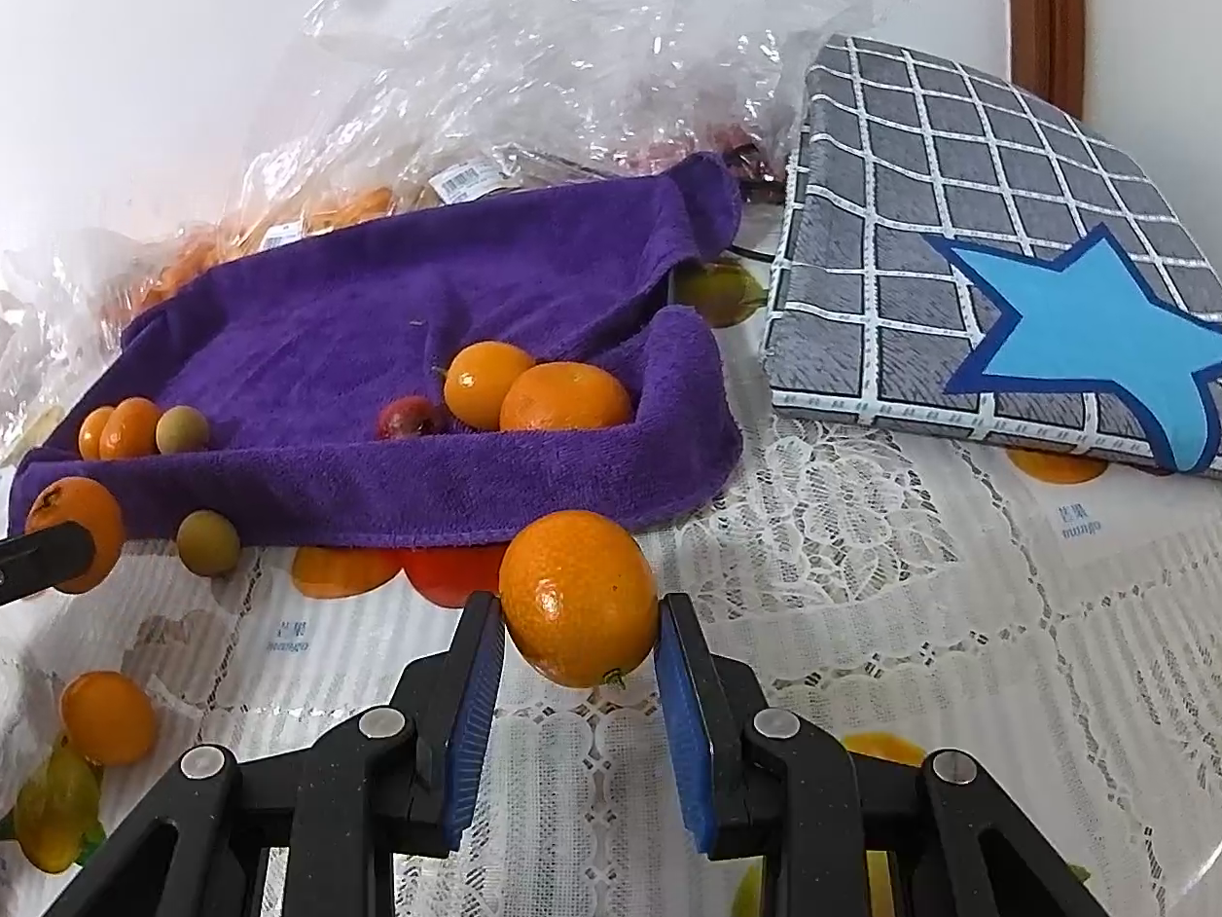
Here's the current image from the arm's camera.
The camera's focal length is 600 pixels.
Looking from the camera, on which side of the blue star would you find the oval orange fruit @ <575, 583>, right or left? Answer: Left.
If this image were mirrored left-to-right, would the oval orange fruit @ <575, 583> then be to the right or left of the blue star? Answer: Right.
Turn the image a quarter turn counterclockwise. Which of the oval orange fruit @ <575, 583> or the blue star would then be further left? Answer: The blue star.
